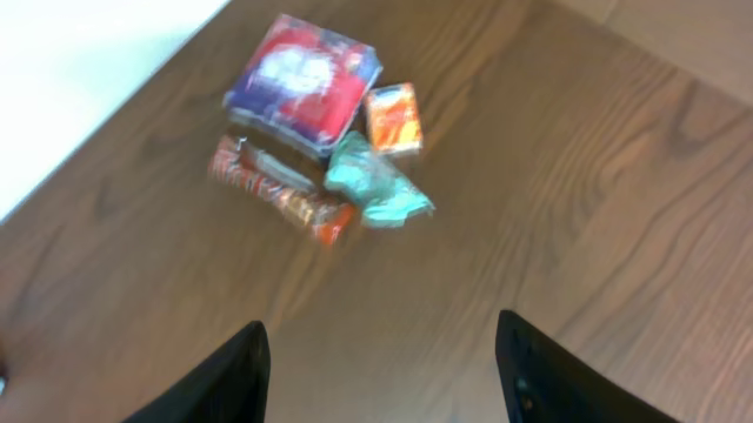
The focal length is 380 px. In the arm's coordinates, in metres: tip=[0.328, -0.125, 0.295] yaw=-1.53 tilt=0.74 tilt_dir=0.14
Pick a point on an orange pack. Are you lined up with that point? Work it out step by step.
Orange pack: at (395, 135)
Going straight down, the gripper lands at: (402, 335)
Error right in the image ≈ -0.004 m
Error up in the image ≈ 0.208 m
Image right, in the arm's axes = (cos(yaw), sin(yaw)) = (cos(-1.53), sin(-1.53)) = (0.041, -0.999)
Image up, in the arm's axes = (-sin(yaw), cos(yaw)) = (0.999, 0.041)
Move = error right × image right + error up × image up = -0.004 × (0.041, -0.999) + 0.208 × (0.999, 0.041) = (0.208, 0.013) m
New position = tip + move = (0.328, -0.125) + (0.208, 0.013) = (0.536, -0.112) m
Distance to move = √(0.208² + 0.013²) = 0.208 m
Lined up (within 0.02 m)? 0.208 ≥ 0.02, so no
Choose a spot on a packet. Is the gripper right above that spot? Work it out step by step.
Packet: at (365, 176)
Going straight down, the gripper lands at: (402, 335)
Error right in the image ≈ -0.035 m
Error up in the image ≈ 0.157 m
Image right, in the arm's axes = (cos(yaw), sin(yaw)) = (cos(-1.53), sin(-1.53)) = (0.041, -0.999)
Image up, in the arm's axes = (-sin(yaw), cos(yaw)) = (0.999, 0.041)
Move = error right × image right + error up × image up = -0.035 × (0.041, -0.999) + 0.157 × (0.999, 0.041) = (0.155, 0.041) m
New position = tip + move = (0.328, -0.125) + (0.155, 0.041) = (0.483, -0.084) m
Distance to move = √(0.155² + 0.041²) = 0.160 m
Lined up (within 0.02 m)? 0.160 ≥ 0.02, so no
